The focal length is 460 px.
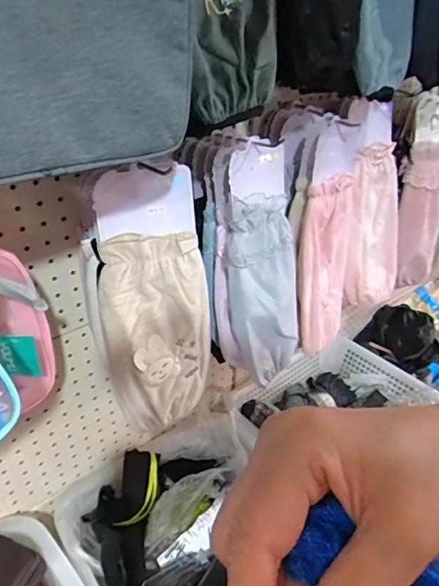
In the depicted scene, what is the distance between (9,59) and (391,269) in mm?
725

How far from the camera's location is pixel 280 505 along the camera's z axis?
0.496 ft

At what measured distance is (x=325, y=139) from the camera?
2.044 feet

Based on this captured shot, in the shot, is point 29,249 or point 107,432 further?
point 107,432

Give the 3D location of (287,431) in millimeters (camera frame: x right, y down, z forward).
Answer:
(25, 50, 165)

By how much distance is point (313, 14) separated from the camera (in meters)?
0.45

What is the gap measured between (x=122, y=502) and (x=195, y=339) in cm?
33.3

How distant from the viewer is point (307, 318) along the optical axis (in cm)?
72.7

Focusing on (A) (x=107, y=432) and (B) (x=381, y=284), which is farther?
(B) (x=381, y=284)

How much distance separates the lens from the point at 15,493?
26.58 inches

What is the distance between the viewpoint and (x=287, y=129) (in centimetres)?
65.3

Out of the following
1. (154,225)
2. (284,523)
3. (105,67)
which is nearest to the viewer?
(284,523)

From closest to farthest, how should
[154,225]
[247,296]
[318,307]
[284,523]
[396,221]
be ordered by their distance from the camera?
[284,523]
[154,225]
[247,296]
[318,307]
[396,221]

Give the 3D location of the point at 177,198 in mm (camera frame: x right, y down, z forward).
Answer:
(-47, -107, 518)

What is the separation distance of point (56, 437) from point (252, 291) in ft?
1.22

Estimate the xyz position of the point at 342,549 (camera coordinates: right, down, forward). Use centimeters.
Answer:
(4.1, 8.6, 15.2)

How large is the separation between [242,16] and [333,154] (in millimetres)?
279

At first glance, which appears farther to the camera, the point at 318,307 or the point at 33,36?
the point at 318,307

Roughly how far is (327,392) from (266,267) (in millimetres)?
519

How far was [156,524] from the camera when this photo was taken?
2.272 ft

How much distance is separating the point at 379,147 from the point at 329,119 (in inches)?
6.27

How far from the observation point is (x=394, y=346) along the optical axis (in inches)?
44.93

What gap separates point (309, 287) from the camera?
0.71m
